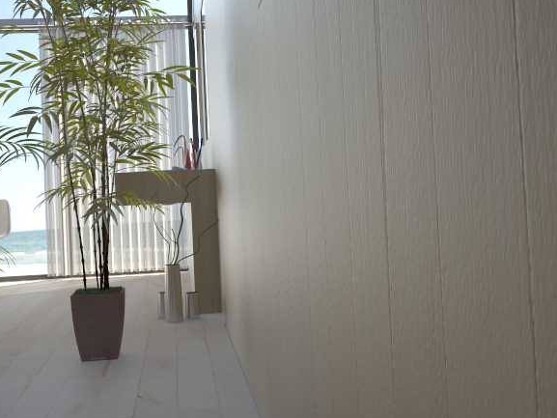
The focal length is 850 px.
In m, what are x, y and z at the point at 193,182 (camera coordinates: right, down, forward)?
(-0.46, -0.14, 4.59)

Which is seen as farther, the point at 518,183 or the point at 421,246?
the point at 421,246

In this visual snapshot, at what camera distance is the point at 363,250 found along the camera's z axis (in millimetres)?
1013

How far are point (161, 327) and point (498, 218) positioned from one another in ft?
12.3

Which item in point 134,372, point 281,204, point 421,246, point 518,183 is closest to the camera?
point 518,183

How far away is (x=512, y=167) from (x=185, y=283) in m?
5.76

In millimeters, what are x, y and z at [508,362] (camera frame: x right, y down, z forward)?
(155, 103, 582)

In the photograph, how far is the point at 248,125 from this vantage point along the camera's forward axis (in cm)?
244

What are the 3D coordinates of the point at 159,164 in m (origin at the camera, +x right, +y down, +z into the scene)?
(-0.97, -0.37, 7.01)

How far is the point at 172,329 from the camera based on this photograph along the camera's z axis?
13.5 feet

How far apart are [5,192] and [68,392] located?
14770mm

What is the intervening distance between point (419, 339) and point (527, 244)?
0.28 meters

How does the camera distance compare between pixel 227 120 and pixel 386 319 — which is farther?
pixel 227 120

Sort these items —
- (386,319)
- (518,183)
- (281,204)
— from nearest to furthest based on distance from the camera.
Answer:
(518,183) < (386,319) < (281,204)

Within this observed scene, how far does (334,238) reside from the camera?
3.92 ft

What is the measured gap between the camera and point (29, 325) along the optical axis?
4477mm

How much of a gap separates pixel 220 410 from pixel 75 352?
127 centimetres

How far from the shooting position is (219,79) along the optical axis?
12.3 feet

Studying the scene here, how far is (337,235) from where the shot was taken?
1172 millimetres

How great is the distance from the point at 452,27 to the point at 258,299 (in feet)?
5.91

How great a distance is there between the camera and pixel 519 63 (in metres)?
0.53

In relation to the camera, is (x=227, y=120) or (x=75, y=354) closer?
(x=227, y=120)

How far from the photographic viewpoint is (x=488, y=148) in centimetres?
59
